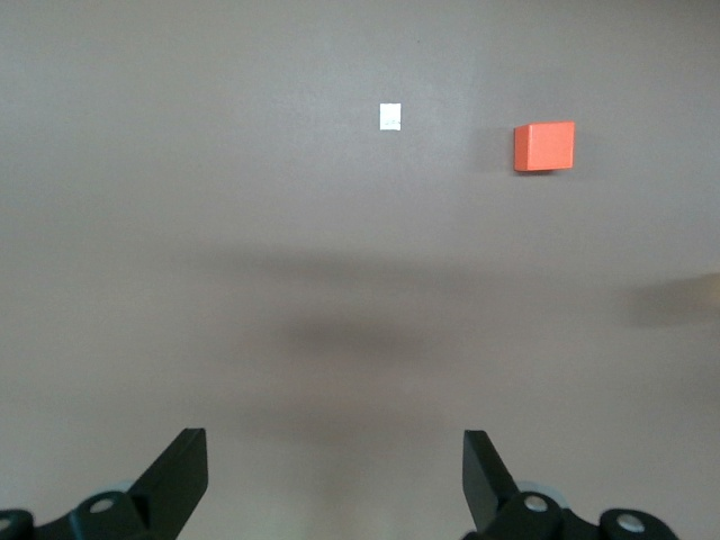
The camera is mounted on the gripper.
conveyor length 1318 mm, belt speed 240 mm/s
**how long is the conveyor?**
1318 mm

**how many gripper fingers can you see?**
There are two gripper fingers in view.

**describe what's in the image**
Two black gripper fingers reach in from the bottom edge over a plain grey surface with an orange-red block at upper right, a small white square near the top middle, and a bit of something tan at the right edge.

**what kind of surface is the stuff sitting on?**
A plain, smooth grey surface

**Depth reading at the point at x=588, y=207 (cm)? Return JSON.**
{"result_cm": 52.6}

